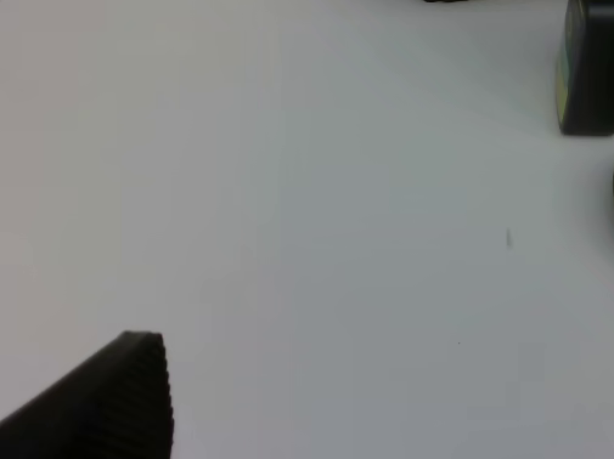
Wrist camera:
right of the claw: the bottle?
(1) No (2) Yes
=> (2) Yes
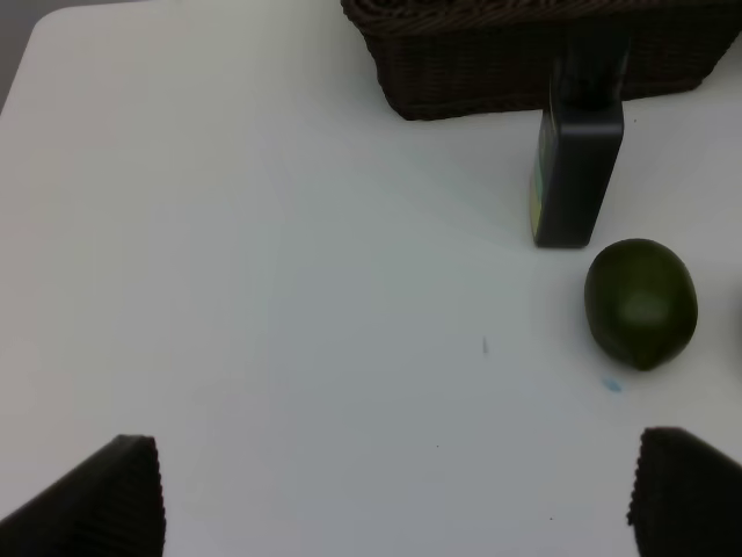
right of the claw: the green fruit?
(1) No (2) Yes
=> (2) Yes
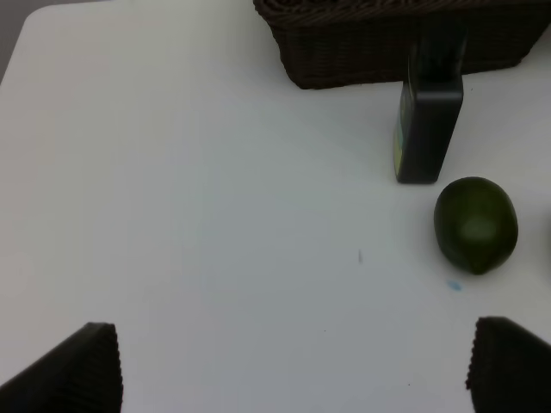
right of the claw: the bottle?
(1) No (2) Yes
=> (2) Yes
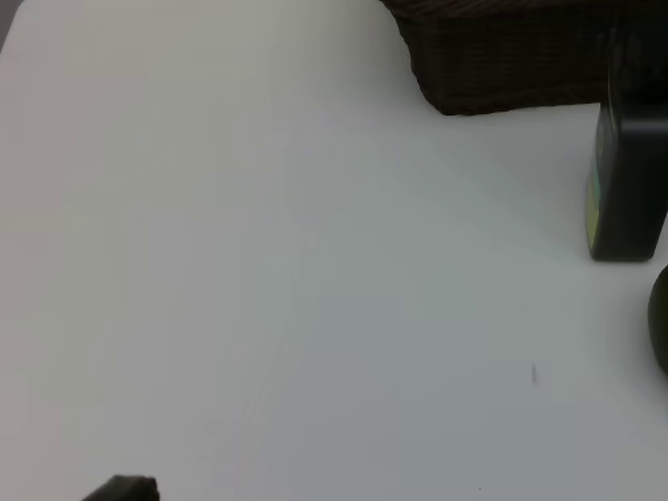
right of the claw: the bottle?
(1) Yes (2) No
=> (1) Yes
